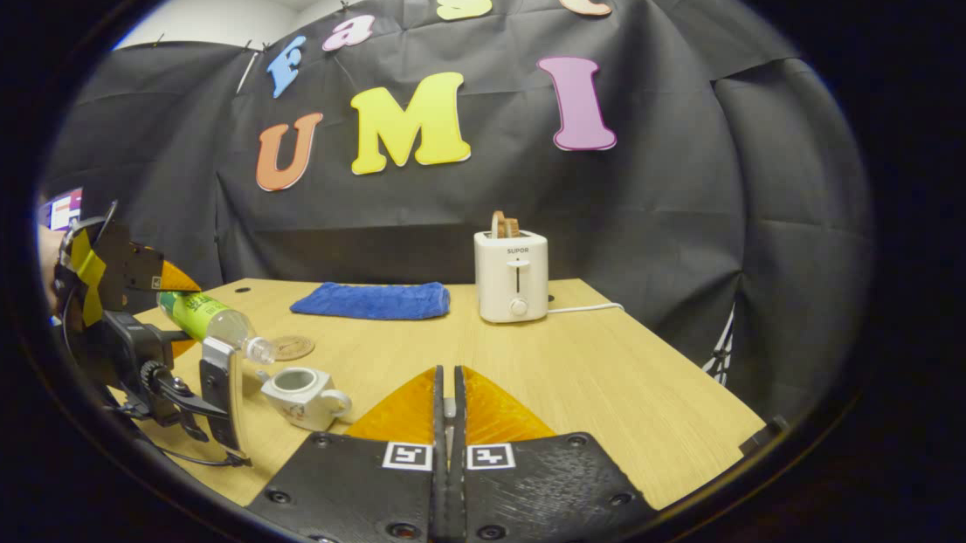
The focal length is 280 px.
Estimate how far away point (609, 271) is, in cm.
62.4
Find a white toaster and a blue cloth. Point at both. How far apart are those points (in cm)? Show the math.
White toaster: at (510, 257), depth ≈ 44.9 cm
Blue cloth: at (382, 301), depth ≈ 57.7 cm
Offset across the image ≈ 27.1 cm
Depth offset = 57.7 − 44.9 = 12.8 cm
Straight-line distance = √(offset across the image² + depth offset²) = √(27.1² + 12.8²) = 30.0 cm
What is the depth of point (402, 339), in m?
0.43
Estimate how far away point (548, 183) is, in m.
0.62
